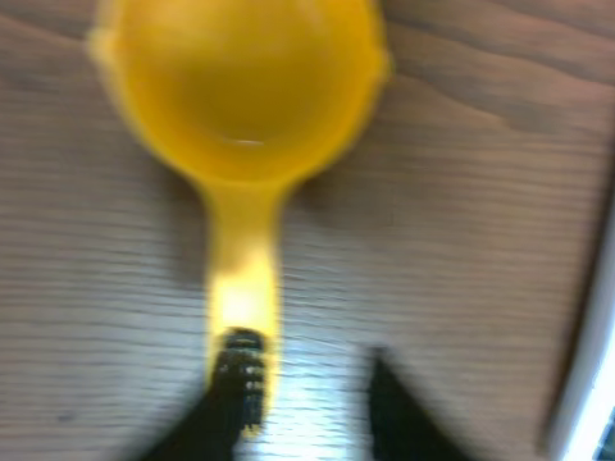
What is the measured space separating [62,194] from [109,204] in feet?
0.047

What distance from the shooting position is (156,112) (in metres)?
0.108

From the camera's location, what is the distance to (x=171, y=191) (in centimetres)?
13.3

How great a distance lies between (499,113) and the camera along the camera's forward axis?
14.1 centimetres

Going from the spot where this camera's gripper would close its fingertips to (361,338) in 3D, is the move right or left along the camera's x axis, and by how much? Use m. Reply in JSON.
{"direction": "right", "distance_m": 0.020}

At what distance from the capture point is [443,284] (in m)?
0.149

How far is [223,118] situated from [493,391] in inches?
5.53

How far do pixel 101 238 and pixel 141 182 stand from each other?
0.88 inches

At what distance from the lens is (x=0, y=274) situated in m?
0.130

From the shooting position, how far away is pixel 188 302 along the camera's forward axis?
139 millimetres

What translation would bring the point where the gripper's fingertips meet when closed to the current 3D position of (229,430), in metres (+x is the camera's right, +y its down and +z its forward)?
(-0.016, 0.009, -0.006)

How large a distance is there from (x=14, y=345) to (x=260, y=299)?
8.4cm

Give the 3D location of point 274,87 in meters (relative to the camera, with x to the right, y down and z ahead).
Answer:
(-0.010, -0.043, 0.126)

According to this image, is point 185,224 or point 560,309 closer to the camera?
point 185,224

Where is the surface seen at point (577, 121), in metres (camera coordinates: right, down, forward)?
(0.094, -0.038, 0.144)

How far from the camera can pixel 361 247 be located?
0.470ft

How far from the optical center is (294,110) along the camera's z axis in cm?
12.7

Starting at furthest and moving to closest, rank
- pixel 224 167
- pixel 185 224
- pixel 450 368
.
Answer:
pixel 450 368 > pixel 185 224 > pixel 224 167

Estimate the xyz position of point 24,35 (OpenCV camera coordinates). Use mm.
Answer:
(-82, -57, 120)

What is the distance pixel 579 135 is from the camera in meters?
0.145

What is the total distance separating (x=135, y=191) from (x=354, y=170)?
7.1 centimetres

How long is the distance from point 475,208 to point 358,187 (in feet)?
0.142

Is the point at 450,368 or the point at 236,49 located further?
the point at 450,368

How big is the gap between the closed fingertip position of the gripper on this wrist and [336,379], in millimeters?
60

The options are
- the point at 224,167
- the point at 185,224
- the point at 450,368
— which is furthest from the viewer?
the point at 450,368

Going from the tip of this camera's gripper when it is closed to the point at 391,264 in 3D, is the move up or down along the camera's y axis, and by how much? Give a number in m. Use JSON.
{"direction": "up", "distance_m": 0.022}

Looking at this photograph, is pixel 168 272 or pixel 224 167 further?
pixel 168 272
